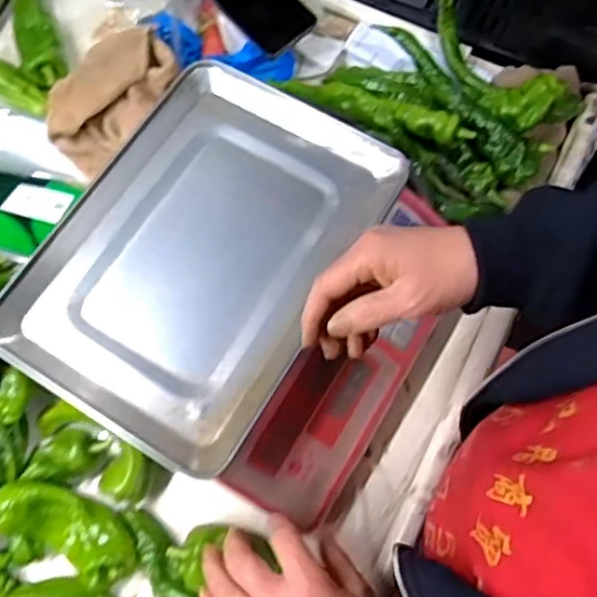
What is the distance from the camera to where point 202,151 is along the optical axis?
61.7 centimetres

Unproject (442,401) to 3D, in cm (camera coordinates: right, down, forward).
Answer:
(13.3, 9.5, 62.2)

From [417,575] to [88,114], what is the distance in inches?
20.61

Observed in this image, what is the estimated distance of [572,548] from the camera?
0.294 m

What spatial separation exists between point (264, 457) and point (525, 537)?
323 mm

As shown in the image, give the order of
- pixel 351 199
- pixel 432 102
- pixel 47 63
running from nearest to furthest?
pixel 351 199, pixel 432 102, pixel 47 63

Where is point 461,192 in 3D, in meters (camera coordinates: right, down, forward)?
(0.164, -0.107, 0.672)

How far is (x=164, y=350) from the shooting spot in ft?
1.802

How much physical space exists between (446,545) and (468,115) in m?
0.409

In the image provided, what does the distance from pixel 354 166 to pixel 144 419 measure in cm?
28.1

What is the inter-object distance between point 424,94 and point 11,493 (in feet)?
1.755

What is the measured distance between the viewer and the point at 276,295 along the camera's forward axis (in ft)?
1.899

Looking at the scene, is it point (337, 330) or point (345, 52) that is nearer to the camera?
point (337, 330)

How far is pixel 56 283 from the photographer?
0.573m

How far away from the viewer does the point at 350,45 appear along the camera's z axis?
29.20 inches

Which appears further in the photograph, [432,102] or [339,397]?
[432,102]

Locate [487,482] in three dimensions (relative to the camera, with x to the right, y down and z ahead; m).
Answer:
(0.104, 0.101, 0.371)

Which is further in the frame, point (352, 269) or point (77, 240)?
point (77, 240)

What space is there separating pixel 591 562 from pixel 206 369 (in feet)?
1.107

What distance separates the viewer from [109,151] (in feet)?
2.229

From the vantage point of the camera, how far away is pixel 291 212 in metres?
0.599

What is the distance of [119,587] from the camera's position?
0.598 m

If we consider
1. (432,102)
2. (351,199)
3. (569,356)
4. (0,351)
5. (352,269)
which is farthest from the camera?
(432,102)
